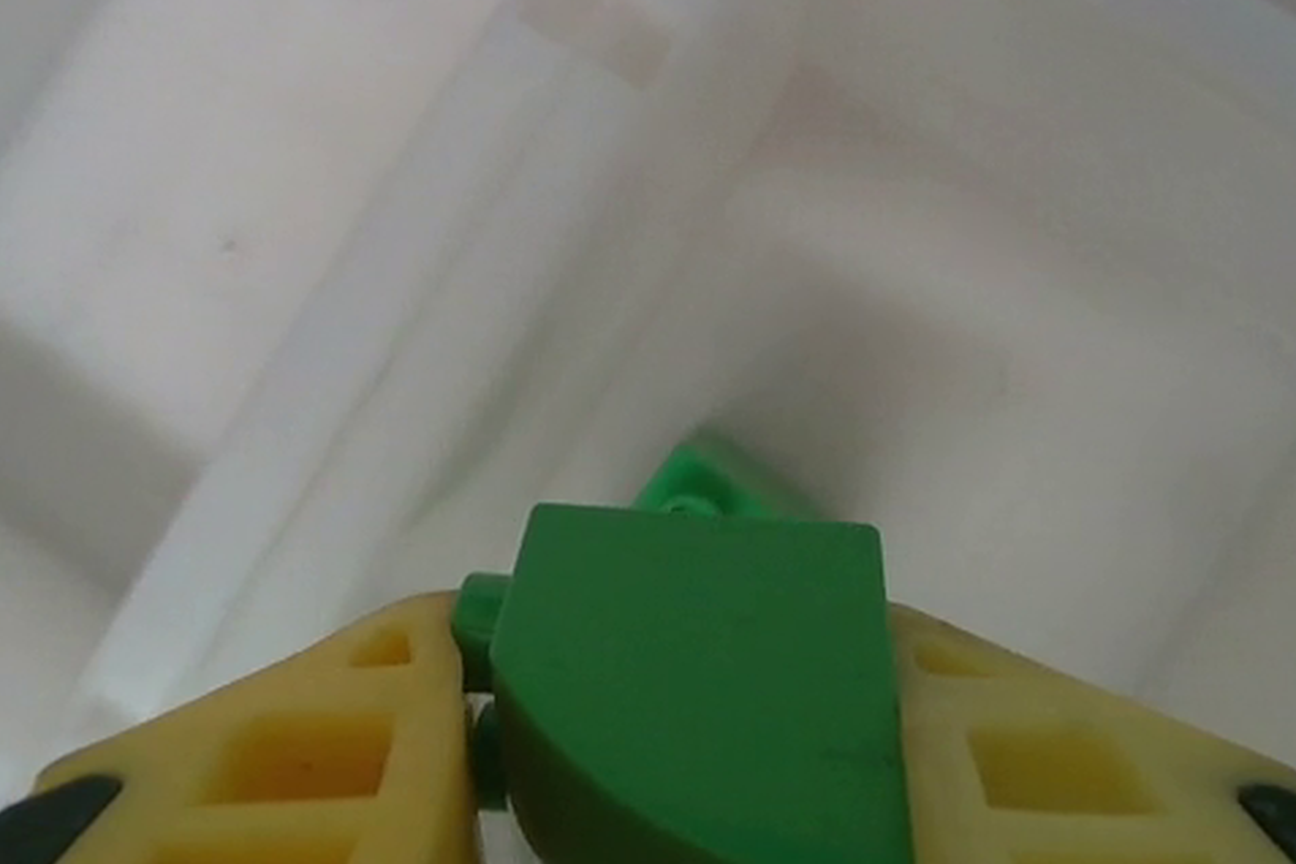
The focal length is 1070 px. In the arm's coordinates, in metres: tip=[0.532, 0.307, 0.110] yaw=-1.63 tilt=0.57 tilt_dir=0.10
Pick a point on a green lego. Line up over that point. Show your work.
Green lego: pixel (710, 718)
Where the gripper would land: (678, 664)
Error right in the image ≈ 0.004 m
Error up in the image ≈ 0.003 m
Image right, in the arm's axes = (cos(yaw), sin(yaw)) = (cos(-1.63), sin(-1.63)) = (-0.059, -0.998)
Image up, in the arm's axes = (-sin(yaw), cos(yaw)) = (0.998, -0.059)
Move = error right * image right + error up * image up = 0.004 * (-0.059, -0.998) + 0.003 * (0.998, -0.059) = (0.003, -0.004) m
Target = tip + move = (0.532, 0.307) + (0.003, -0.004) = (0.535, 0.303) m
Distance to move = sqrt(0.003^2 + (-0.004)^2) = 0.005 m
Already lined up (within 0.02 m)? 0.005 < 0.02, so yes
